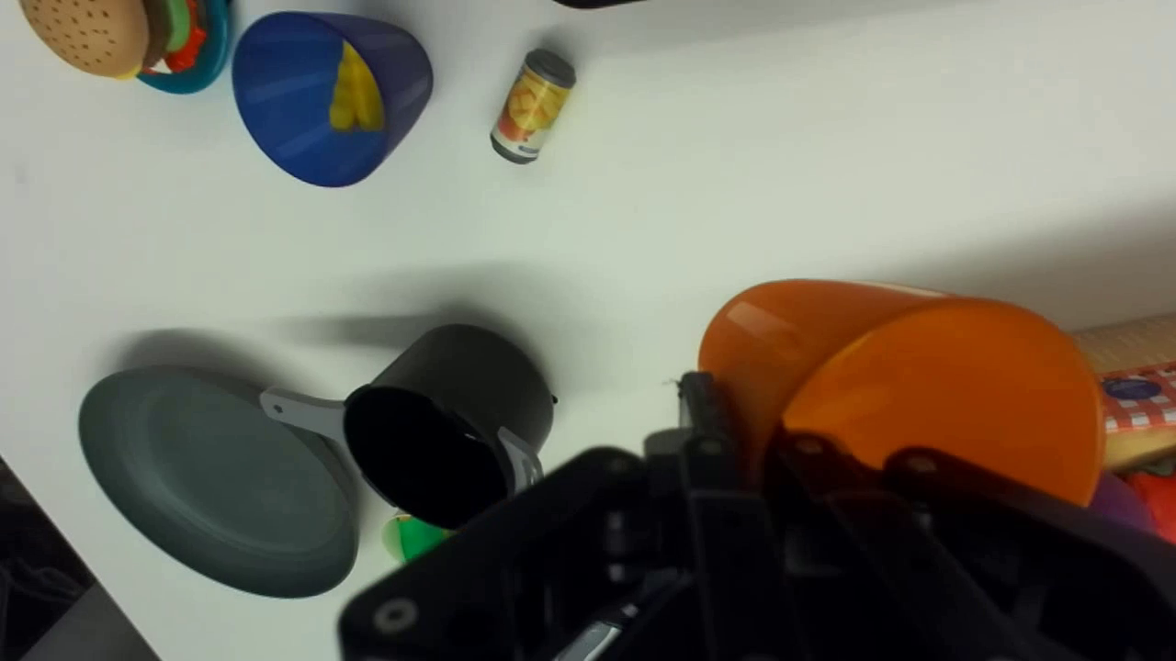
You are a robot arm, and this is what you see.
The physical length of the small can at (545, 81) comes to roughly 0.056 metres.
